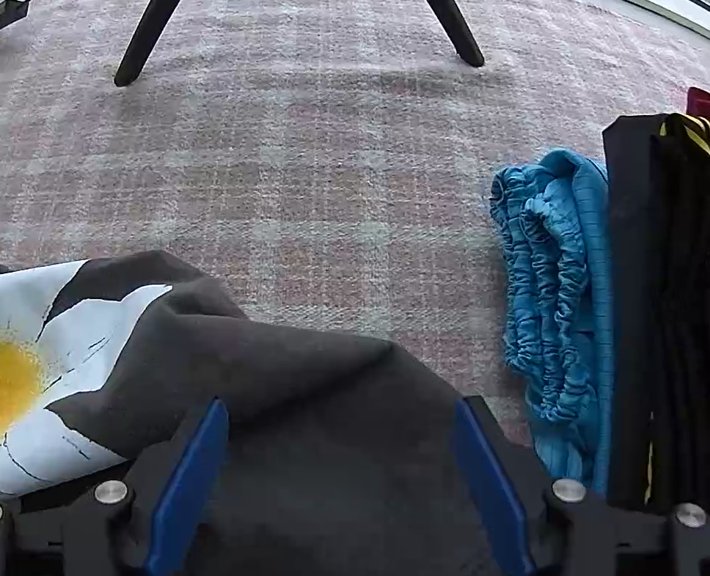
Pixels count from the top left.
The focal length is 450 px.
Need depth of pixel (232, 271) from the camera. Use mm. Tell me briefly.
Approximately 179 mm.
does pixel (162, 355) sit closer to the lens than pixel (436, 178) does
Write 1 for yes and 0 for no.
1
At what distance from the camera does pixel (416, 327) appear? Use mm. Tell me briefly.
180 mm, roughly.
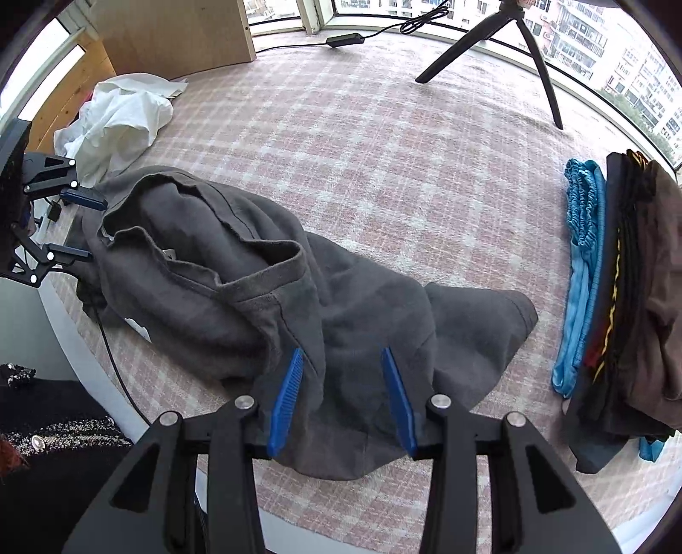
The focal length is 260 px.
Need depth of pixel (335, 301) from the camera. Use mm. Tell me briefly.
Approximately 182 mm.
does pixel (383, 151) sit closer to the lens than pixel (490, 284) does
Write 1 for yes and 0 for no.
0
At what distance from the camera does pixel (298, 183) appear? Use mm. Tell me briefly.
244 mm, roughly.
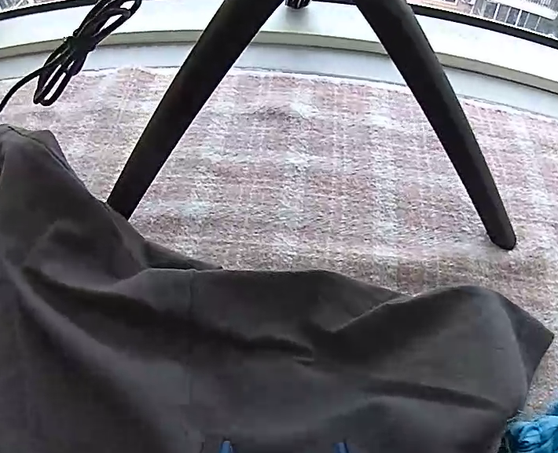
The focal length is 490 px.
Need depth of pixel (295, 71) from the camera. Use mm. Tell me briefly.
Approximately 283 mm.
does pixel (345, 64) sit closer to the lens than pixel (140, 209) does
Write 1 for yes and 0 for no.
0
At what distance from the camera does pixel (379, 151) appear? Use mm. Tell me briefly.
247 mm, roughly.
